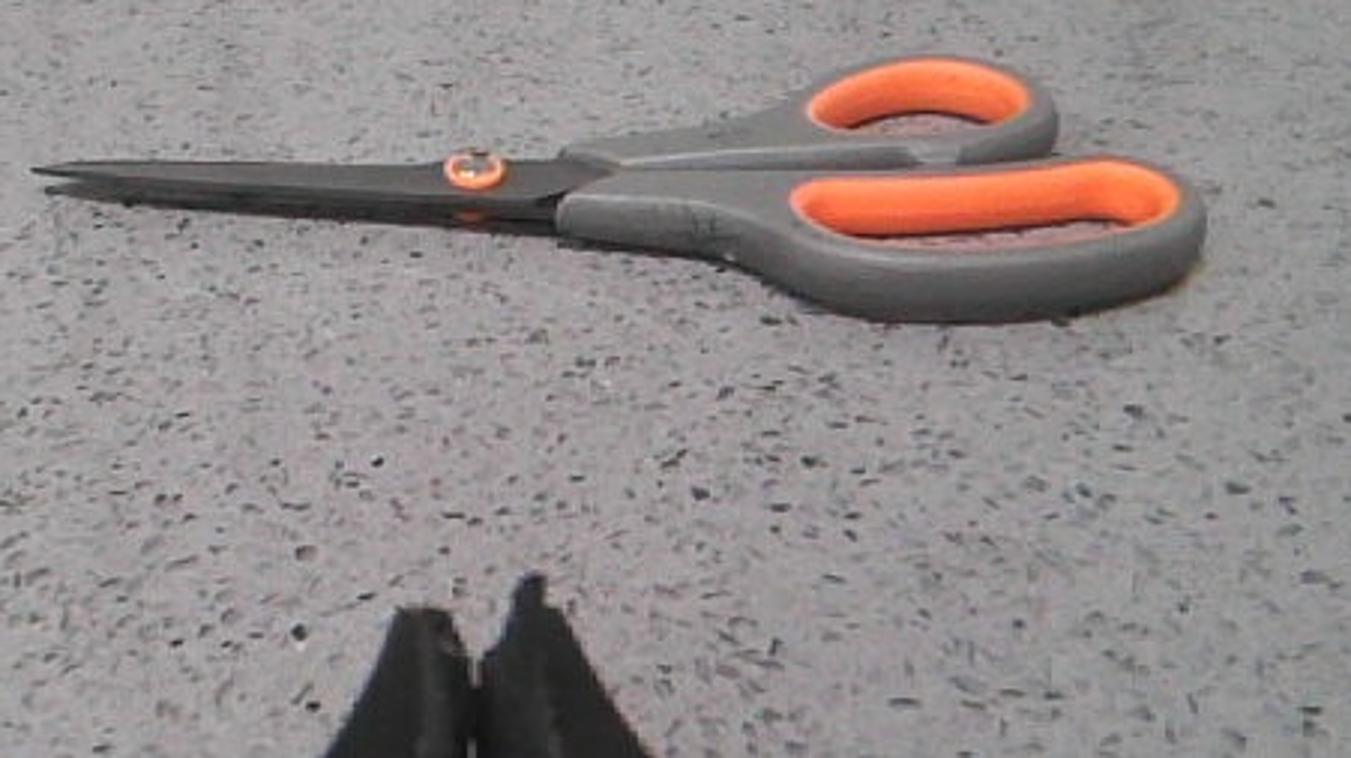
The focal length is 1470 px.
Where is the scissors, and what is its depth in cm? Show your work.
Location: (879, 217)
Edges: (64, 187), (1190, 187)
Size in the image = 1190 - 64 = 1126 px
Real size: about 19.5 cm
Distance from the camera = focal length * real size / size in the image = 1470 * 19.5 / 1126 = 25.5 cm
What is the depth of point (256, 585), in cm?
18.8
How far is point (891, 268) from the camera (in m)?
0.23
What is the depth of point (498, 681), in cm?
9.9
